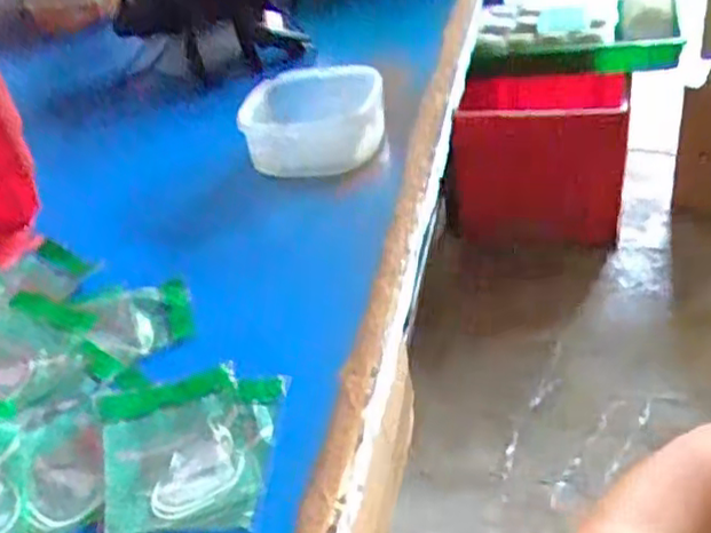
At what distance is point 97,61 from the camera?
102.6 centimetres

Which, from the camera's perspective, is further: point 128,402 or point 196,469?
point 128,402

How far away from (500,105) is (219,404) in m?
1.384

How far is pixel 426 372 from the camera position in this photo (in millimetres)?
1406

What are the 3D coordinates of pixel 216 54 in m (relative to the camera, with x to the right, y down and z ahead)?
(-0.233, -0.357, 1.226)

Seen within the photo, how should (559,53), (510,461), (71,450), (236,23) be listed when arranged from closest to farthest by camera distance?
(71,450) < (236,23) < (510,461) < (559,53)

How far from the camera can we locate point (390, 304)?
0.675 m

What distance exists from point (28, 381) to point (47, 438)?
79mm

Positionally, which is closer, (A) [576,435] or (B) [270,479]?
(B) [270,479]

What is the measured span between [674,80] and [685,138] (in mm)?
203

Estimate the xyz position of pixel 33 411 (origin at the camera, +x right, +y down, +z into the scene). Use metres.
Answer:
(-0.259, 0.117, 0.588)

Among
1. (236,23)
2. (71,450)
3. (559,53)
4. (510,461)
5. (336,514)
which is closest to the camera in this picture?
(336,514)

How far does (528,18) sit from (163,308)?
6.469 ft

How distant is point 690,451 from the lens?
0.369 metres

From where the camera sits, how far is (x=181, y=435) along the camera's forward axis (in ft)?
1.769

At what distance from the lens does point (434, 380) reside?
1.413 m

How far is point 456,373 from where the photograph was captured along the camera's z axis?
55.81 inches

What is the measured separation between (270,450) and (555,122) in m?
1.510

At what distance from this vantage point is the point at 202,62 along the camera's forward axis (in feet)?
4.093

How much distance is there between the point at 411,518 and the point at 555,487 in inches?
10.77

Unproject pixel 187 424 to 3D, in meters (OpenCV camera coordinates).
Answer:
(-0.126, 0.119, 0.546)

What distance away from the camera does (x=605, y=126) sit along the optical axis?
1.812 m
